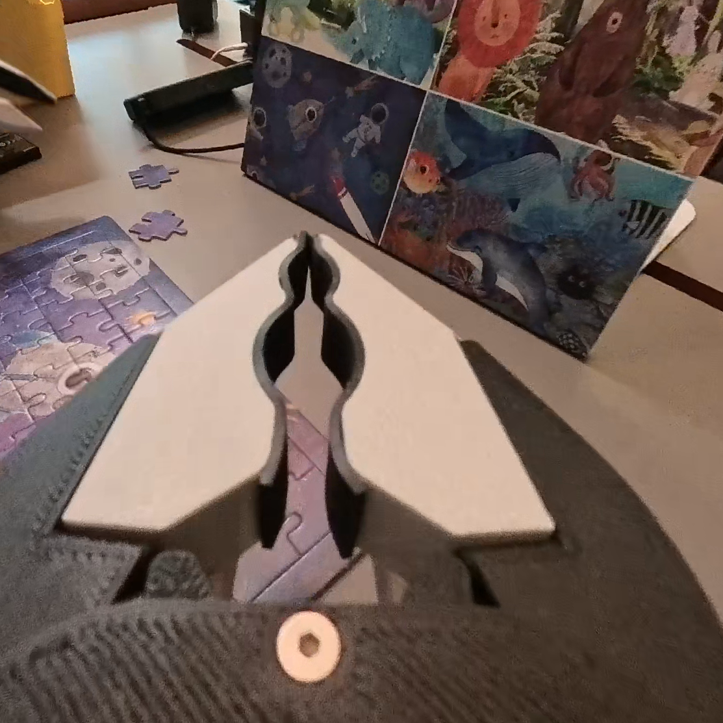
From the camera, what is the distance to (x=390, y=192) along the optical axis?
34.8 centimetres

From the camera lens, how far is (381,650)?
5.5 cm

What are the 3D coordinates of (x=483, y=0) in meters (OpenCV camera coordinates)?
(0.067, -0.200, 0.270)

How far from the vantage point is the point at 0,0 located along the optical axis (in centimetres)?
39.0

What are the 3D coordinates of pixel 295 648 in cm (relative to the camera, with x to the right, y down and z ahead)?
(-0.7, 2.7, 5.6)

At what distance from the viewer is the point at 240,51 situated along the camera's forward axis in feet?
2.008

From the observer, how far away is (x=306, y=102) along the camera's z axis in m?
0.358

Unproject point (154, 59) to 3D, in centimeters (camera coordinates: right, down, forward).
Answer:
(-25.9, -37.6, 57.9)

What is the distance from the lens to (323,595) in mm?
224

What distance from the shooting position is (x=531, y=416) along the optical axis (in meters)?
0.084

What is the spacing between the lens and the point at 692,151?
9.82 inches

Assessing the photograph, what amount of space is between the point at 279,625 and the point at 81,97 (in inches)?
24.16

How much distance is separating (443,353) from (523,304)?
24.8 cm

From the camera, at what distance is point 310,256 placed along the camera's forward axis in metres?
0.125
